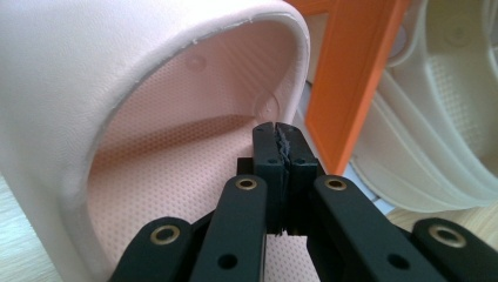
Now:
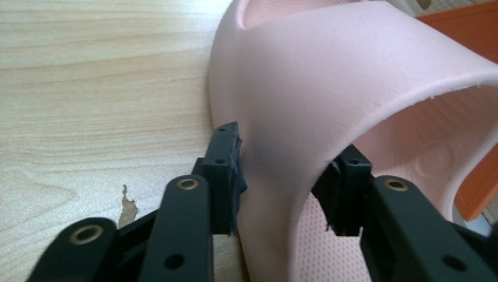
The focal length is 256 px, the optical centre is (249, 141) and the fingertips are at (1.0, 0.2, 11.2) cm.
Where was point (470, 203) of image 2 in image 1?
[334, 154]
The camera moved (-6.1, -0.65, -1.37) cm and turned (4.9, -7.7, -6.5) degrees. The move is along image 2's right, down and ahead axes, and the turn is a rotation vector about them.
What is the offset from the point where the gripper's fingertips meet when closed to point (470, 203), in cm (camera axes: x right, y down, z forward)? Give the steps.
Same point in image 1: (334, 154)
Lens distortion: small
Without the rotation = (334, 154) rotated by (-4.9, 7.7, 6.5) degrees = (372, 190)
Shift in x = 372 - 470 = -98 px
Pixels from centre = 372 - 249 = 123 px
Depth = (focal length · move right - pixels from centre · move ahead) / shift = (256 · (-6.1) - 123 · (-1.37)) / (-98) = (-1561.6 - (-168.51)) / (-98) = -1393.09 / (-98) = 14.2 cm
Right of the camera ≈ 12.4 cm
Down from the camera ≈ 3.5 cm
Offset = (right, down, depth) - fingertips = (12.4, 3.5, 14.2) - (1.0, 0.2, 11.2) = (11.4, 3.3, 3.0) cm
Between the fingers? no
